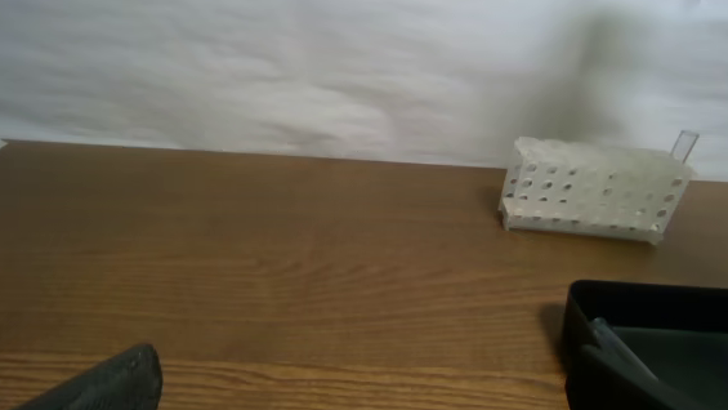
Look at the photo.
What's the depth to the spot at pixel (294, 148)?
(A) 136.2 cm
(B) 13.7 cm
(C) 63.3 cm
(D) 29.4 cm
Answer:
(C) 63.3 cm
Which has the larger distance to the camera, the spot at pixel (647, 175) or the spot at pixel (451, 107)?
(A) the spot at pixel (647, 175)
(B) the spot at pixel (451, 107)
Answer:
(B) the spot at pixel (451, 107)
what is distance of the spot at pixel (634, 48) to the camera
(A) 13.4 cm
(B) 21.5 cm
(C) 55.5 cm
(D) 34.5 cm
Answer:
(C) 55.5 cm
